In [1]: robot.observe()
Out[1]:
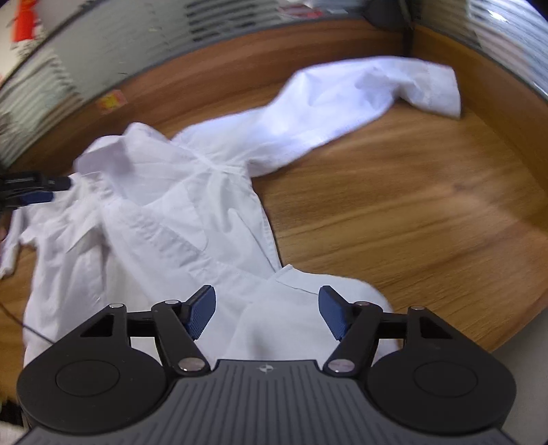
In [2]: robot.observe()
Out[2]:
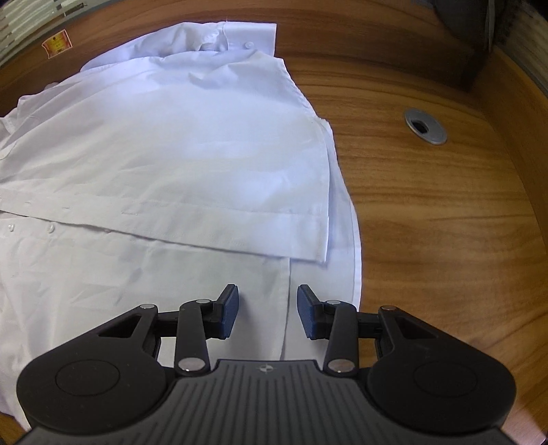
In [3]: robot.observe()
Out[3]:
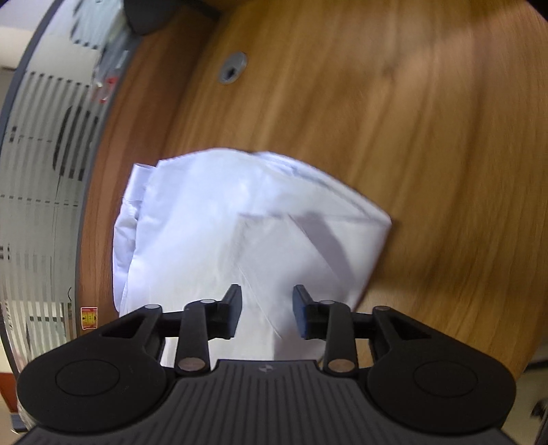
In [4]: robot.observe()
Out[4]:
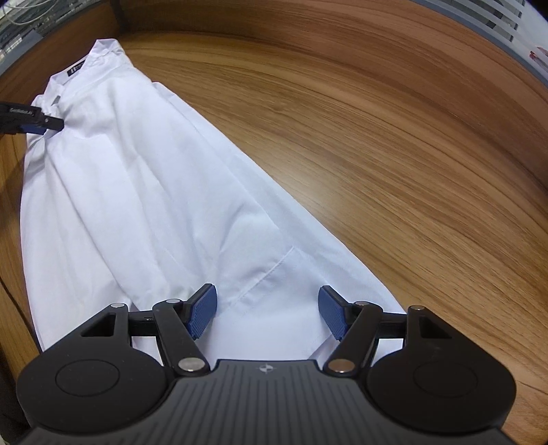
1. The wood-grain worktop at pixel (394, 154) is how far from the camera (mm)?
215 mm
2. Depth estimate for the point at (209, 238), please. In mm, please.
160 mm
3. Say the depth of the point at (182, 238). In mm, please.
162 mm
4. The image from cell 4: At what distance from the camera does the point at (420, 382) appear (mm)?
45 mm
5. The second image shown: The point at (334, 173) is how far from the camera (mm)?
210 mm
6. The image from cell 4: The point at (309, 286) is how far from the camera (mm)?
145 mm
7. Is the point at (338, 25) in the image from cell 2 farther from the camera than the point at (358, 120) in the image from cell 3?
Yep
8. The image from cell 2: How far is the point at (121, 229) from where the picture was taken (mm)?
186 mm
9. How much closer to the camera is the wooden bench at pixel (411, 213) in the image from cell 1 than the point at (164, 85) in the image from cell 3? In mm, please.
135 mm
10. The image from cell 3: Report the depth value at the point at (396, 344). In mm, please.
62 mm
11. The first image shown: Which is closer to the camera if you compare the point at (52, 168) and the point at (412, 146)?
The point at (412, 146)
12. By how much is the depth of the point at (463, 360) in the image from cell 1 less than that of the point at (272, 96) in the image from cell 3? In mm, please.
236 mm
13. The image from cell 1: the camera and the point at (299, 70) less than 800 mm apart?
Yep
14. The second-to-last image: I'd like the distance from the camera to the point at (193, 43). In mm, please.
409 mm
